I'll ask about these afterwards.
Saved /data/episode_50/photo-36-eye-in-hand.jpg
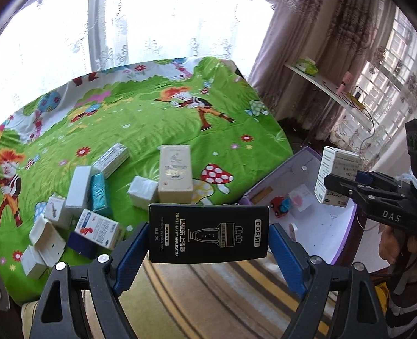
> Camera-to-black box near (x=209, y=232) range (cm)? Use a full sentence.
The camera depth at the black box near (x=209, y=232) is 10cm.
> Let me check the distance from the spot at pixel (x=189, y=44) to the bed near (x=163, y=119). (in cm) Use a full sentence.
Measured point to point, the spot at pixel (x=189, y=44) and the bed near (x=163, y=119) are 53cm apart.
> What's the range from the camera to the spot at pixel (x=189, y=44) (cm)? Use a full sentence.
The distance between the lens and the spot at pixel (x=189, y=44) is 65cm.
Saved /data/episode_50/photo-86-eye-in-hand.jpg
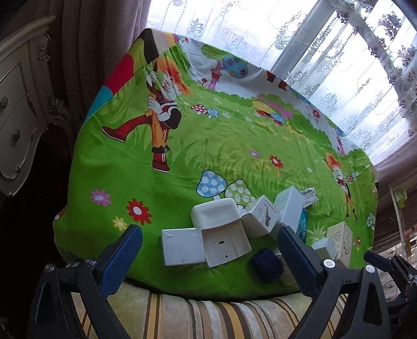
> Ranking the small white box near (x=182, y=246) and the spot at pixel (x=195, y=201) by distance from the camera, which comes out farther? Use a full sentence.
Between the small white box near (x=182, y=246) and the spot at pixel (x=195, y=201), the object deeper in the scene is the spot at pixel (x=195, y=201).
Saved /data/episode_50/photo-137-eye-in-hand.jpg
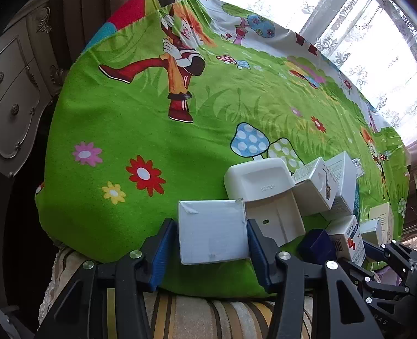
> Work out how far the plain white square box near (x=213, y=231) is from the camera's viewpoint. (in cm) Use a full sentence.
The plain white square box near (x=213, y=231) is at a depth of 10cm.
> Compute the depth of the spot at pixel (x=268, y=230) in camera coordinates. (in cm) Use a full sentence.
The camera sees the spot at pixel (x=268, y=230) at a depth of 15cm.
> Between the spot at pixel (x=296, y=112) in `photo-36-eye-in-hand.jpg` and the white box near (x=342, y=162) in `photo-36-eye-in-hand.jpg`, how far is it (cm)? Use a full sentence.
The distance separating the white box near (x=342, y=162) in `photo-36-eye-in-hand.jpg` and the spot at pixel (x=296, y=112) in `photo-36-eye-in-hand.jpg` is roughly 172cm.
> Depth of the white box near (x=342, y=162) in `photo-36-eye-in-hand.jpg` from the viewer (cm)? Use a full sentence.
The distance between the lens and the white box near (x=342, y=162) in `photo-36-eye-in-hand.jpg` is 15cm.
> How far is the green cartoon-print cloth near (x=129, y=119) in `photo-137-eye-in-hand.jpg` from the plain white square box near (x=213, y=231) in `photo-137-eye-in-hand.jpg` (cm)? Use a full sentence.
The actual distance between the green cartoon-print cloth near (x=129, y=119) in `photo-137-eye-in-hand.jpg` and the plain white square box near (x=213, y=231) in `photo-137-eye-in-hand.jpg` is close to 11cm.
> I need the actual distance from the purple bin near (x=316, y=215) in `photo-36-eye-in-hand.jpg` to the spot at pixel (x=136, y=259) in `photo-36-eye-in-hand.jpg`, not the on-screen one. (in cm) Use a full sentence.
The purple bin near (x=316, y=215) in `photo-36-eye-in-hand.jpg` and the spot at pixel (x=136, y=259) in `photo-36-eye-in-hand.jpg` are 52cm apart.
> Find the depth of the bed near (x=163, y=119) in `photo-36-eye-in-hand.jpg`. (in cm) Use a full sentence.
In camera coordinates, the bed near (x=163, y=119) in `photo-36-eye-in-hand.jpg` has a depth of 41cm.
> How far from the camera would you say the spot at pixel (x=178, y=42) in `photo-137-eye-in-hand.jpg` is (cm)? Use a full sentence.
The range from the camera to the spot at pixel (x=178, y=42) in `photo-137-eye-in-hand.jpg` is 21cm.
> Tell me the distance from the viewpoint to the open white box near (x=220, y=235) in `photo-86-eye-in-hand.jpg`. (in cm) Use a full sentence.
From where the picture was taken, the open white box near (x=220, y=235) in `photo-86-eye-in-hand.jpg` is about 22cm away.
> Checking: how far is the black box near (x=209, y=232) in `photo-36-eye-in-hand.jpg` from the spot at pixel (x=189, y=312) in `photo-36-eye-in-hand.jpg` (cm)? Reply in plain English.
Straight-line distance, the black box near (x=209, y=232) in `photo-36-eye-in-hand.jpg` to the spot at pixel (x=189, y=312) in `photo-36-eye-in-hand.jpg`: 10cm.
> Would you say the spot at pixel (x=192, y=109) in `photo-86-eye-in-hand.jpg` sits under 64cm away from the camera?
Yes
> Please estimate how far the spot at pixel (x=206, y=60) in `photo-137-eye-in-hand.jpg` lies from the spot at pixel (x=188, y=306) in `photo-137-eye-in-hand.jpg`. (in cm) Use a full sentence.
distance from the spot at pixel (x=206, y=60) in `photo-137-eye-in-hand.jpg` to the spot at pixel (x=188, y=306) in `photo-137-eye-in-hand.jpg` is roughly 32cm
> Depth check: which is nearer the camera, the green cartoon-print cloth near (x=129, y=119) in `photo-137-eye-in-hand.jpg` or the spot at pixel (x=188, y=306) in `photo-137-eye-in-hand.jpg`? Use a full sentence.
Between the green cartoon-print cloth near (x=129, y=119) in `photo-137-eye-in-hand.jpg` and the spot at pixel (x=188, y=306) in `photo-137-eye-in-hand.jpg`, the one more in the foreground is the spot at pixel (x=188, y=306) in `photo-137-eye-in-hand.jpg`.
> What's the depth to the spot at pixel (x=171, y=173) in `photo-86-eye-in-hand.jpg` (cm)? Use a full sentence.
The range from the camera to the spot at pixel (x=171, y=173) in `photo-86-eye-in-hand.jpg` is 24cm.
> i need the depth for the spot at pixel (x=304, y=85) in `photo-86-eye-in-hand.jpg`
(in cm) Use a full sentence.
The spot at pixel (x=304, y=85) in `photo-86-eye-in-hand.jpg` sits 56cm from the camera.
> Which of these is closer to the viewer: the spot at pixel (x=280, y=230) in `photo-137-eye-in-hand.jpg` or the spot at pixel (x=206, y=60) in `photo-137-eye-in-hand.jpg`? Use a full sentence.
Of the spot at pixel (x=280, y=230) in `photo-137-eye-in-hand.jpg` and the spot at pixel (x=206, y=60) in `photo-137-eye-in-hand.jpg`, the one in front from the camera's view is the spot at pixel (x=280, y=230) in `photo-137-eye-in-hand.jpg`.
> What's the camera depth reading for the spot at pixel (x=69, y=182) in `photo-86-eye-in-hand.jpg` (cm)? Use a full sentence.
The picture puts the spot at pixel (x=69, y=182) in `photo-86-eye-in-hand.jpg` at a depth of 14cm.
